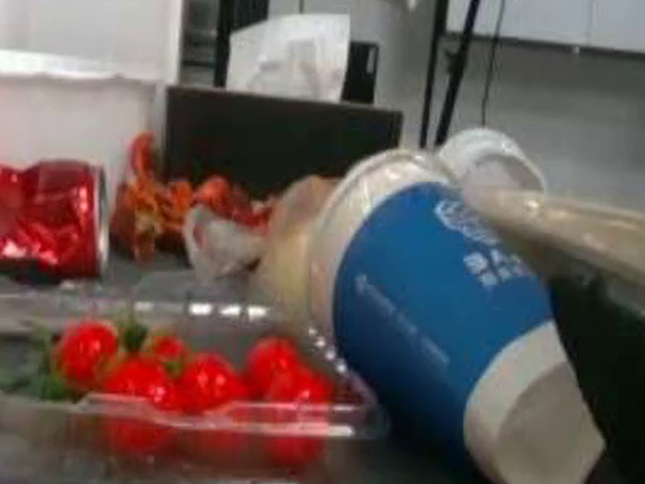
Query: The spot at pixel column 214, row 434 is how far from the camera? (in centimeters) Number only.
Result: 26.4
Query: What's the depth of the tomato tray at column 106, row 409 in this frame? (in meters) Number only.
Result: 0.243
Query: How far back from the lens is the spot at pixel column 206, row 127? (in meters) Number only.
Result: 0.726
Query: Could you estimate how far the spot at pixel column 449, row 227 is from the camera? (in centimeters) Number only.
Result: 32.7
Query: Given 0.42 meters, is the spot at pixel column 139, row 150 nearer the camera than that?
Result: No.
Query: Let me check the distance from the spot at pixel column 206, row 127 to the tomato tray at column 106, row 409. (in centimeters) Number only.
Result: 49.9
